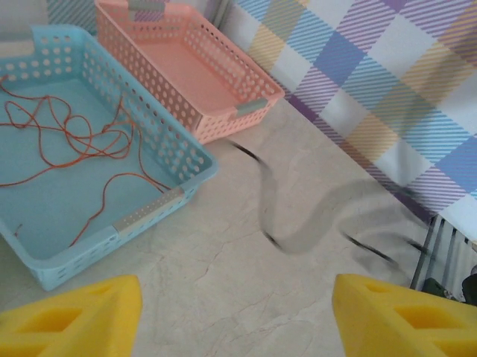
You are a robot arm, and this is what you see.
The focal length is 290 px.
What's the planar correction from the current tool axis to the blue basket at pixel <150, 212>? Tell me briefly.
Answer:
The gripper should go 7.8cm to the left and 7.3cm down.
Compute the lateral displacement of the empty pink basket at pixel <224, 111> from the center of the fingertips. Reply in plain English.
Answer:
1.3cm to the left to line up with the empty pink basket at pixel <224, 111>.
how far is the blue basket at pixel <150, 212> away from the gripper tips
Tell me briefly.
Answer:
That's about 19.3cm.
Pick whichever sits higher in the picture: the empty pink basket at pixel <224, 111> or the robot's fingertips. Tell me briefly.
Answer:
The empty pink basket at pixel <224, 111> is higher in the picture.
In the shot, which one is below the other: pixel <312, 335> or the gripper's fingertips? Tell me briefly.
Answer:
Pixel <312, 335> appears below the gripper's fingertips in the shot.
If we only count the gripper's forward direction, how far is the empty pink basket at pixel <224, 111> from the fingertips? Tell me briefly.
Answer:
34.8cm ahead.
